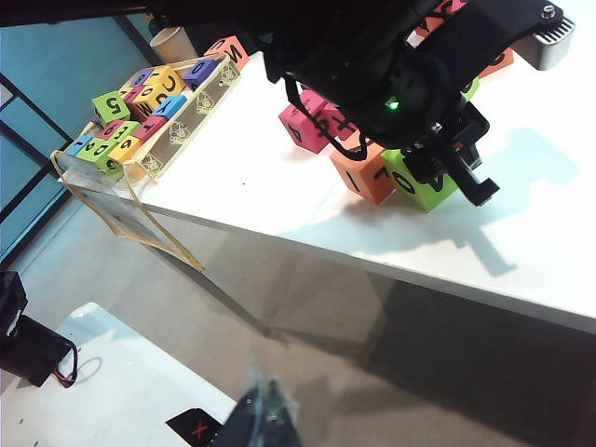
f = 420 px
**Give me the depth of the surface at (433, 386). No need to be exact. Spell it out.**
One hundred three centimetres

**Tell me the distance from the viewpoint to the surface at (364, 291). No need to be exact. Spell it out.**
One hundred twenty-eight centimetres

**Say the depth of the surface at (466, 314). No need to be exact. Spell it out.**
One hundred nine centimetres

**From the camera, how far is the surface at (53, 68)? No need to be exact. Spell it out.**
Two hundred forty-nine centimetres

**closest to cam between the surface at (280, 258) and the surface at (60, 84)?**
The surface at (280, 258)

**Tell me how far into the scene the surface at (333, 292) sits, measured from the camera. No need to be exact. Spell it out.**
One hundred thirty-three centimetres

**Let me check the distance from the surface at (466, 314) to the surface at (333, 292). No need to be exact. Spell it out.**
Forty centimetres

